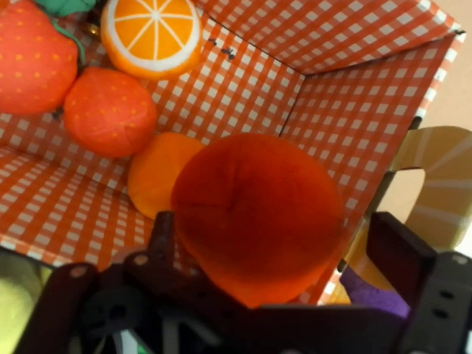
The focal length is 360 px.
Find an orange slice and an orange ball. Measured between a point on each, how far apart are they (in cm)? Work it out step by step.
Orange slice: pixel (149, 27), depth ≈ 18.5 cm
Orange ball: pixel (158, 162), depth ≈ 20.0 cm
Gap across the image ≈ 6.9 cm
Depth gap = 20.0 - 18.5 = 1.5 cm
Straight-line distance = sqrt(gap across the image^2 + depth gap^2) = sqrt(6.9^2 + 1.5^2) = 7.1 cm
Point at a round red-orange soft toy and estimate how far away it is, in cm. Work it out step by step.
Location: (110, 118)
Edge pixels: (68, 92), (152, 134)
Apparent span = sqrt((152 - 68)^2 + (134 - 92)^2) = 94 px
Real span ≈ 4.8 cm
Depth = focal length * real span / apparent span = 360 * 4.8 / 94 = 18.4 cm
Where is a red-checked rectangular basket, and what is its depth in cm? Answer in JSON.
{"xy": [326, 82], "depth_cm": 23.3}
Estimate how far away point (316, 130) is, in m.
0.222
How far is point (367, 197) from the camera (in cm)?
17.0
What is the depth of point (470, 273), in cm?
10.7
